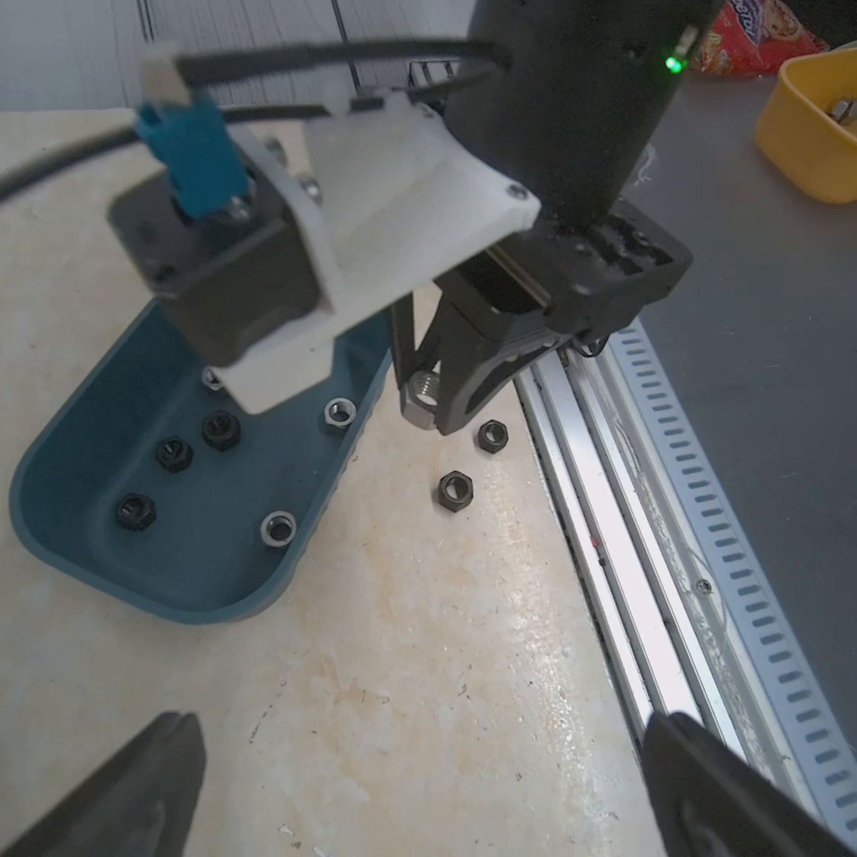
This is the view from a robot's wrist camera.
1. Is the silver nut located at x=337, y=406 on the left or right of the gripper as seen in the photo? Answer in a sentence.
Horizontally, the silver nut located at x=337, y=406 is offset from the gripper to the left.
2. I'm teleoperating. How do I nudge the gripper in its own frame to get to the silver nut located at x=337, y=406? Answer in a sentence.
The hand-frame displacement from the fingertips to the silver nut located at x=337, y=406 is 5.3 centimeters left, 4.5 centimeters down and 27.4 centimeters forward.
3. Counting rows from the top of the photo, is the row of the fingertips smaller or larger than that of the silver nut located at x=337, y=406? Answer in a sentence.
The row number is larger for the fingertips.
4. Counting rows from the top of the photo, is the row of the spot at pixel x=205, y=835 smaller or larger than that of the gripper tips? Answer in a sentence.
The row number is larger for the spot at pixel x=205, y=835.
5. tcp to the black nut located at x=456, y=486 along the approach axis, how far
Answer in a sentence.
The axial distance from the jaws to the black nut located at x=456, y=486 is 23.8 centimeters.
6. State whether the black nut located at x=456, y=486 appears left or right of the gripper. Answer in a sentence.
The black nut located at x=456, y=486 lies to the gripper's right.
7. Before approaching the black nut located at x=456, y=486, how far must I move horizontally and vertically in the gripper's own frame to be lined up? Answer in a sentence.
The alignment correction needed for the black nut located at x=456, y=486 in the gripper frame is 3.5 centimeters right and 8.9 centimeters down.
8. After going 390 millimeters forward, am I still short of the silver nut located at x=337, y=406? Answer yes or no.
no
